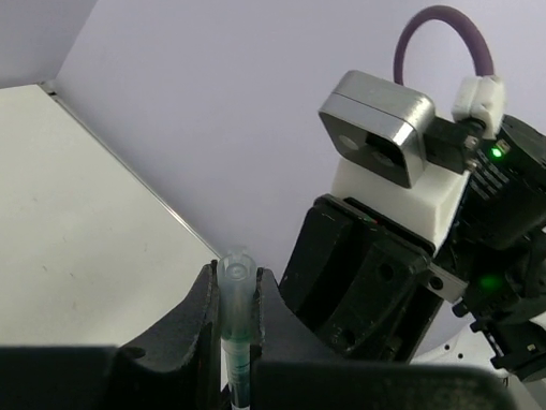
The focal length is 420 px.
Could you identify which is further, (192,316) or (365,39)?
(365,39)

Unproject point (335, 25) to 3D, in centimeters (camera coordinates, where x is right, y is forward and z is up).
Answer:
(9.9, 68.8, 28.7)

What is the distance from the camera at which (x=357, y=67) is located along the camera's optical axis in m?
0.702

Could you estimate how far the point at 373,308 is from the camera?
17.7 cm

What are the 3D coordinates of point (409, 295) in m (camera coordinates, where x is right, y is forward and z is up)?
(0.059, 0.182, -0.039)

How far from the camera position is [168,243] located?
0.750 meters

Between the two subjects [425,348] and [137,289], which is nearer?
[137,289]

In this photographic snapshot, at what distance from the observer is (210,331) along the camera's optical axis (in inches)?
3.44

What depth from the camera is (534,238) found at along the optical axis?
0.844ft

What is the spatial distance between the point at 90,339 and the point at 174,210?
1.254 ft

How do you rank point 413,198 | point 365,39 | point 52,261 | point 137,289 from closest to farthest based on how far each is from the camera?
point 413,198 < point 52,261 < point 137,289 < point 365,39

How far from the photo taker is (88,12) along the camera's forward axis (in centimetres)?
76.1

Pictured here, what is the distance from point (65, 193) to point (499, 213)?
621 mm

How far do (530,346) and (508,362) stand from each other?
30mm

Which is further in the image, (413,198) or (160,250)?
(160,250)

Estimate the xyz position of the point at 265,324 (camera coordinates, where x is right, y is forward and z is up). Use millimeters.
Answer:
(-2, 90, -26)

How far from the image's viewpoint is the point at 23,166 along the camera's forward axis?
0.626 m

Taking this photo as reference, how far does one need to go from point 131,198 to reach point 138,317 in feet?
0.806

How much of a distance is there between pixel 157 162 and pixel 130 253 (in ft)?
0.798

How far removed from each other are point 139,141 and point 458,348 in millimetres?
665

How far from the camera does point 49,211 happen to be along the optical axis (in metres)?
0.609

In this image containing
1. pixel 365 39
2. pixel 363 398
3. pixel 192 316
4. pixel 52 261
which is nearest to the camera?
pixel 363 398

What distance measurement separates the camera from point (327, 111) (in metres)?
0.175
